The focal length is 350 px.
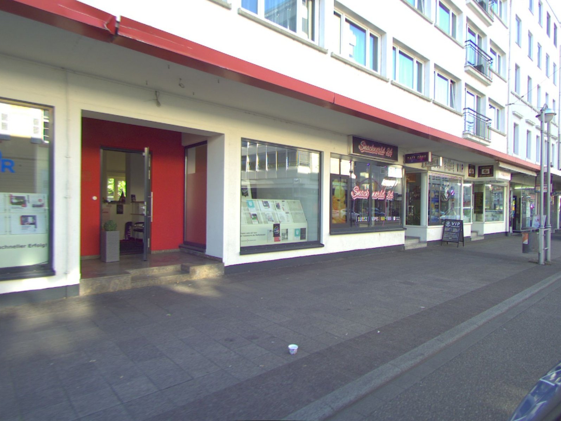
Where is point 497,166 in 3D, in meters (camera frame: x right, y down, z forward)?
(8.88, -1.76, 14.53)

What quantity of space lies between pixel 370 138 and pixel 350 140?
2.50ft

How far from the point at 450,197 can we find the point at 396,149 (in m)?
5.84

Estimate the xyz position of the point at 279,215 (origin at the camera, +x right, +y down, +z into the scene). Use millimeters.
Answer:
(-42, 111, 8809)

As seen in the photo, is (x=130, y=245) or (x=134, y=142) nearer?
(x=134, y=142)

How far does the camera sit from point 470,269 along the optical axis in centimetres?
850

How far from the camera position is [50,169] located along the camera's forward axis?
5.01 metres

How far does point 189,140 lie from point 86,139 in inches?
85.3

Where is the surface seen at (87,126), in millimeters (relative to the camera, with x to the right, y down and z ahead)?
(-3987, -1669, 7044)

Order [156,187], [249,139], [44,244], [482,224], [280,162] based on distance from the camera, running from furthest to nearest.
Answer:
1. [482,224]
2. [280,162]
3. [156,187]
4. [249,139]
5. [44,244]

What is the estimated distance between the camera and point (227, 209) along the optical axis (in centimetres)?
712

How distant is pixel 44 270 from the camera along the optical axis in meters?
4.92

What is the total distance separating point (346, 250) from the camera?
982cm

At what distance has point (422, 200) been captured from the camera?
1329 centimetres

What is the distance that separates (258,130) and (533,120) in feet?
73.0

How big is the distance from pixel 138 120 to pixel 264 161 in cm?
521

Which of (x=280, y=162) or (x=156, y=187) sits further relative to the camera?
(x=280, y=162)

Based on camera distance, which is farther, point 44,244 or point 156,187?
point 156,187

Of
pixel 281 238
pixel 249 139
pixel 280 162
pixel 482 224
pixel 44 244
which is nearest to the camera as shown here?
pixel 44 244

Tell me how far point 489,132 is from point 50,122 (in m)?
18.3

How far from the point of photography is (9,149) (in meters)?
8.75

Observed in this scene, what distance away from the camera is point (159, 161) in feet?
26.6

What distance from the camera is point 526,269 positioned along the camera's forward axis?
342 inches
